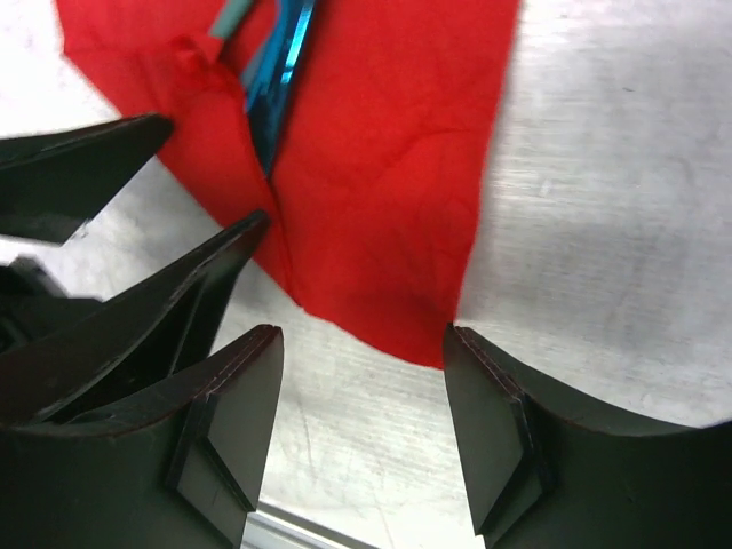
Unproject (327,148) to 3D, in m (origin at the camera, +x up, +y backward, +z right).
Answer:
(0.048, -0.175, -0.014)

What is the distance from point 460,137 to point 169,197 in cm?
14.6

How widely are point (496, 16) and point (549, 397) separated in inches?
4.50

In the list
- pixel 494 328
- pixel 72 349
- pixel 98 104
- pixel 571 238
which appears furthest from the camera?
pixel 98 104

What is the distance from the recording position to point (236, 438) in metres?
0.101

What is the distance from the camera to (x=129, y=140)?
18.7 cm

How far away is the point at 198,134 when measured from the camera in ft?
0.627

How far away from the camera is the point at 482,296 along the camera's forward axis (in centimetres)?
17.5

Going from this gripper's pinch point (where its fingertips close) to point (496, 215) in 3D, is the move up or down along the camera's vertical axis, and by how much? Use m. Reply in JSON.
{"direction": "up", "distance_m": 0.039}

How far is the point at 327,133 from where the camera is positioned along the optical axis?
0.173 m

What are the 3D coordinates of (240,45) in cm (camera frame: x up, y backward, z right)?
(8.8, -17.4, -4.8)

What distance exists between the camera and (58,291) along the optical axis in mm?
196

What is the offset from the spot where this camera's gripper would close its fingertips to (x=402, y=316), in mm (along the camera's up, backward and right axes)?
(1, -32, 18)

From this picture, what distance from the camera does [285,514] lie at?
0.285 m

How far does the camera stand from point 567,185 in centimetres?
14.8

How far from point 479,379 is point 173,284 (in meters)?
0.105

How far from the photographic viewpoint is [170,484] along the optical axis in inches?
2.66

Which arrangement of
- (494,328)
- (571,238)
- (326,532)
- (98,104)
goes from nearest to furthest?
(571,238)
(494,328)
(98,104)
(326,532)

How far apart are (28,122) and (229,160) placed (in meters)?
0.142

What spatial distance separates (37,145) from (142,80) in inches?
2.25

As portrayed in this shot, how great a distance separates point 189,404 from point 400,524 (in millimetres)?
206

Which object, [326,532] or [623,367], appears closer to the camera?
[623,367]

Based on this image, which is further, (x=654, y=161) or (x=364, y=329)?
(x=364, y=329)

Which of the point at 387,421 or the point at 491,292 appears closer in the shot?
the point at 491,292

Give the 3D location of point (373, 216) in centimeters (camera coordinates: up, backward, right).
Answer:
(2.2, -17.6, 0.4)

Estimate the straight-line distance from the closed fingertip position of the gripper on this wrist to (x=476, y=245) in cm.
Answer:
5.7

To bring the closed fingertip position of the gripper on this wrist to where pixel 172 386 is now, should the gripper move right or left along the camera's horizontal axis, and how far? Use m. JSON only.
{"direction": "left", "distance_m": 0.036}
